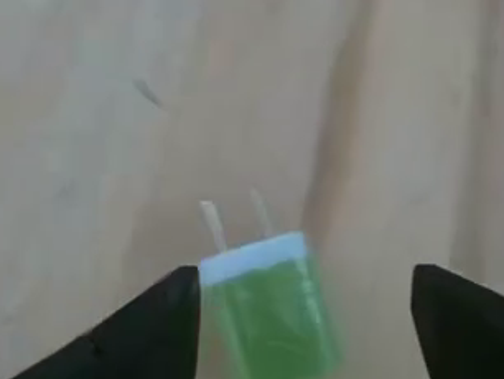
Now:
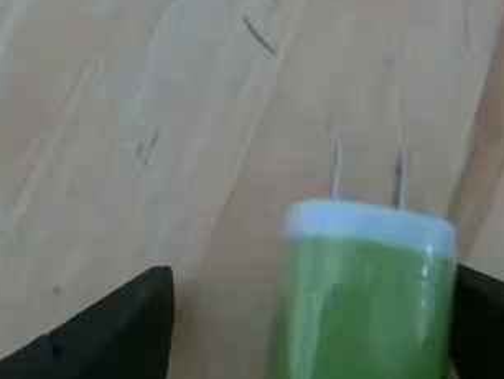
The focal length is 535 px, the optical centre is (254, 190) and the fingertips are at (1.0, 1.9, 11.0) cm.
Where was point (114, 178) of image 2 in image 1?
[41, 219]
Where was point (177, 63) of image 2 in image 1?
[83, 120]
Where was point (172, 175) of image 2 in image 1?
[89, 212]
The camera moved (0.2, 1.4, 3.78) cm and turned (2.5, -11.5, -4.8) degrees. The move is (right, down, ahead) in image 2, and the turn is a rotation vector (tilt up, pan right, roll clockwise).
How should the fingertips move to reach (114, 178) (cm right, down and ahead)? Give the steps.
In image 1: (41, 219)
Lens distortion: small
Corrected for the turn = (41, 219) rotated by (-2.5, 11.5, 4.8) degrees = (155, 228)
Disparity in y = 228 − 178 = 50 px
Pixels from centre = 228 − 190 = 38 px
Depth = (focal length × move down − pixels from centre × move ahead) / disparity = (535 × 1.4 − 38 × 3.78) / 50 = (749 − 143.64) / 50 = 605.36 / 50 = 12.1 cm
Right of the camera = (x − centre x) × depth / focal length = (114 − 254) × 12.1 / 535 = -3.2 cm
Down from the camera = (y − centre y) × depth / focal length = (178 − 190) × 12.1 / 535 = -0.3 cm
From the fingertips = (right, down, depth) − fingertips = (-3.2, -0.3, 12.1) − (1.0, 1.9, 11.0) = (-4.2, -2.2, 1.1) cm
Between the fingers? no
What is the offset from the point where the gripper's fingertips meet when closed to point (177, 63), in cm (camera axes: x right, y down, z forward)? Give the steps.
In image 1: (83, 120)
Lens distortion: small
Corrected for the turn = (83, 120) rotated by (-2.5, 11.5, 4.8) degrees = (201, 137)
Disparity in y = 137 − 63 = 74 px
Pixels from centre = 137 − 190 = -53 px
Depth = (focal length × move down − pixels from centre × move ahead) / disparity = (535 × 1.4 − (-53) × 3.78) / 74 = (749 − (-200.34)) / 74 = 949.34 / 74 = 12.8 cm
Right of the camera = (x − centre x) × depth / focal length = (177 − 254) × 12.8 / 535 = -1.8 cm
Down from the camera = (y − centre y) × depth / focal length = (63 − 190) × 12.8 / 535 = -3.0 cm
From the fingertips = (right, down, depth) − fingertips = (-1.8, -3.0, 12.8) − (1.0, 1.9, 11.0) = (-2.8, -4.9, 1.8) cm
Between the fingers? no
